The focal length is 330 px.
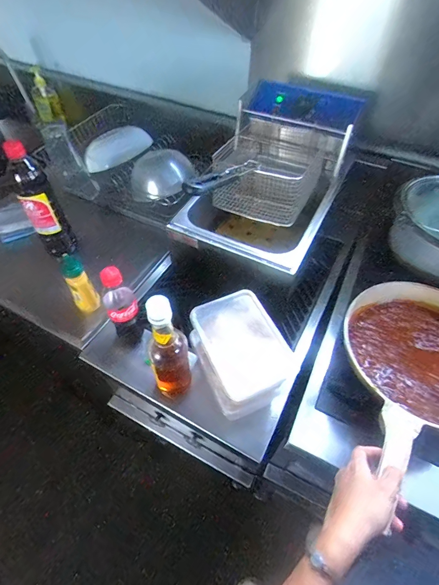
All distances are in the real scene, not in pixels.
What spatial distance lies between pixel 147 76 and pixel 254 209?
0.97m

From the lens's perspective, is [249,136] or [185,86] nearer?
[249,136]

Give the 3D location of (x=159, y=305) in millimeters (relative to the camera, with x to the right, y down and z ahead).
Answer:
(-80, 17, 441)

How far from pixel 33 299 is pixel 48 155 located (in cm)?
39.2

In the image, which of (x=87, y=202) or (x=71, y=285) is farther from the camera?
(x=87, y=202)

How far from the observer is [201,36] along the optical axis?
0.98m

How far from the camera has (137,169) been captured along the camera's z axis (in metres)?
0.84

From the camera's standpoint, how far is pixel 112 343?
26.86 inches

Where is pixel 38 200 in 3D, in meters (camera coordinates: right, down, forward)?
(-0.388, -0.197, 0.710)

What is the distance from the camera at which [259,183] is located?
596 millimetres

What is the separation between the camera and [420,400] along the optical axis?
0.56 m

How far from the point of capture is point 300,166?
2.524ft

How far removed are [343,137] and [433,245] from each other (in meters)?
0.28

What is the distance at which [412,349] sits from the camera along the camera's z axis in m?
0.62

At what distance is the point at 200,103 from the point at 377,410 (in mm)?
1125

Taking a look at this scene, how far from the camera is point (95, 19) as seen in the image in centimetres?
118.7

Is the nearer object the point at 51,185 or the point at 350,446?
the point at 350,446

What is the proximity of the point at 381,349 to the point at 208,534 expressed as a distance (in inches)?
22.48

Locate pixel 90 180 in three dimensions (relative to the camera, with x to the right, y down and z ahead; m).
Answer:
(-0.345, -0.301, 0.887)

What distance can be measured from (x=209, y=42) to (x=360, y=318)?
90.3 centimetres

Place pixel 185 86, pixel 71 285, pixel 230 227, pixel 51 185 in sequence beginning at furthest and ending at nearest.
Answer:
pixel 185 86, pixel 51 185, pixel 230 227, pixel 71 285

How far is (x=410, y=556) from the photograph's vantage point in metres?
0.46

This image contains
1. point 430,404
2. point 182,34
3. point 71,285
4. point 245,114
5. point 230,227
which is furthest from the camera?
point 182,34
